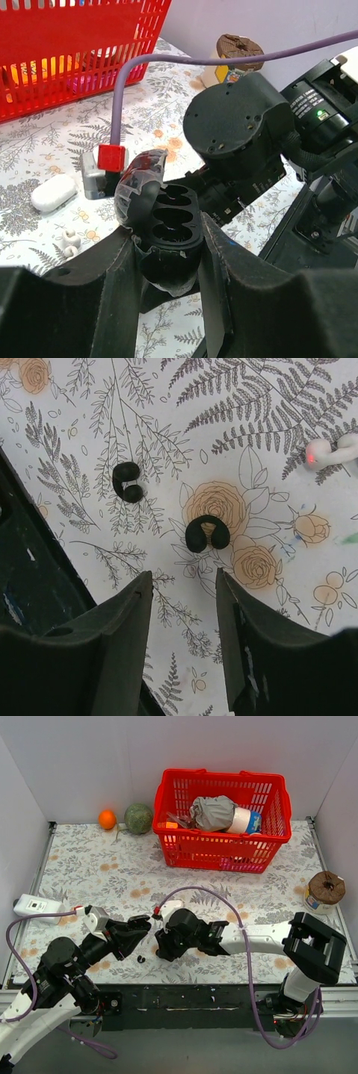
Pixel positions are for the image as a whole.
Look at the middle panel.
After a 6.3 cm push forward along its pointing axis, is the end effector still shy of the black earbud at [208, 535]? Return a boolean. false
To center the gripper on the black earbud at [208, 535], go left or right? right
